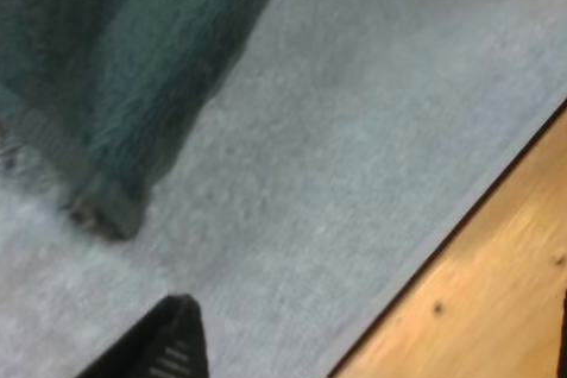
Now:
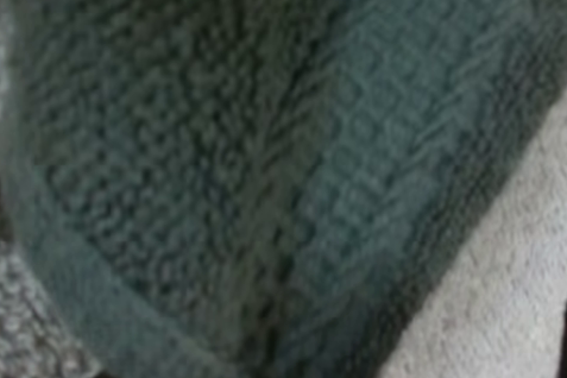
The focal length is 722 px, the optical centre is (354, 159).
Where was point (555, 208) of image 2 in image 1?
[318, 157]
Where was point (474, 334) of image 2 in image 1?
[268, 223]
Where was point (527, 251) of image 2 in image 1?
[300, 180]
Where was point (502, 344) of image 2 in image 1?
[292, 233]
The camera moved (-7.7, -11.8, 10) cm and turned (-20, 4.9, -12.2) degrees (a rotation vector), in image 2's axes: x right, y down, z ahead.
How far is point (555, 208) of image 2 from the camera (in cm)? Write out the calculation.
In image 1: (318, 157)
Lens distortion: small
Corrected for the turn = (318, 157) rotated by (20, -4.9, 12.2) degrees = (281, -121)
Disparity in y = -121 - 208 = -329 px
Pixels from centre = -121 - 159 = -280 px
Depth = (focal length · move down - pixels from centre · move ahead) / disparity = (722 · (-11.8) - (-280) · 10) / (-329) = (-8519.6 - (-2800)) / (-329) = -5719.6 / (-329) = 17.4 cm
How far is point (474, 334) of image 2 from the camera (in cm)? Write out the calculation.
In image 1: (268, 223)
Lens distortion: small
Corrected for the turn = (268, 223) rotated by (20, -4.9, 12.2) degrees = (216, -61)
Disparity in y = -61 - 334 = -395 px
Pixels from centre = -61 - 159 = -220 px
Depth = (focal length · move down - pixels from centre · move ahead) / disparity = (722 · (-11.8) - (-220) · 10) / (-395) = (-8519.6 - (-2200)) / (-395) = -6319.6 / (-395) = 16.0 cm
